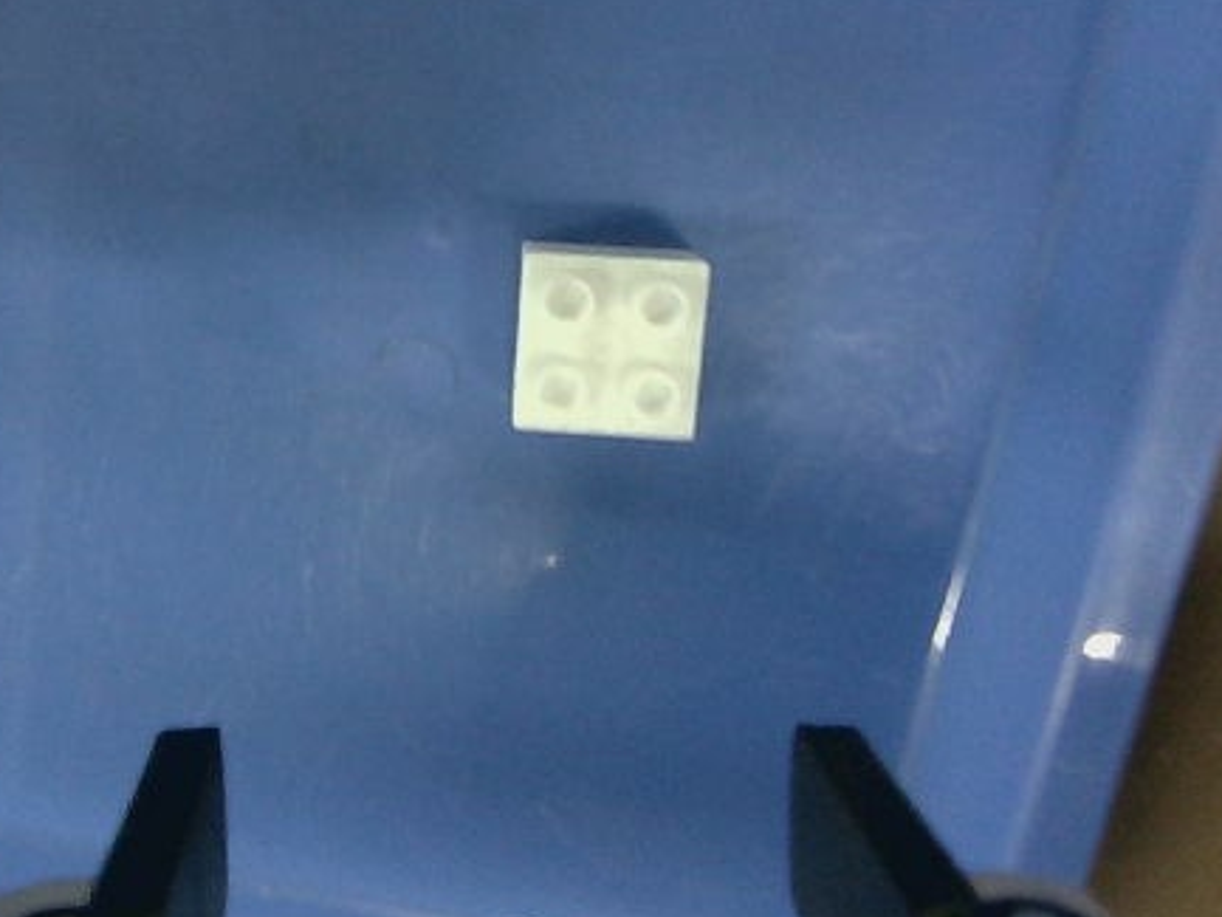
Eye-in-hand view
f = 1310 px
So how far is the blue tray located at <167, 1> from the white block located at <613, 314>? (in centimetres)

10.4 centimetres.

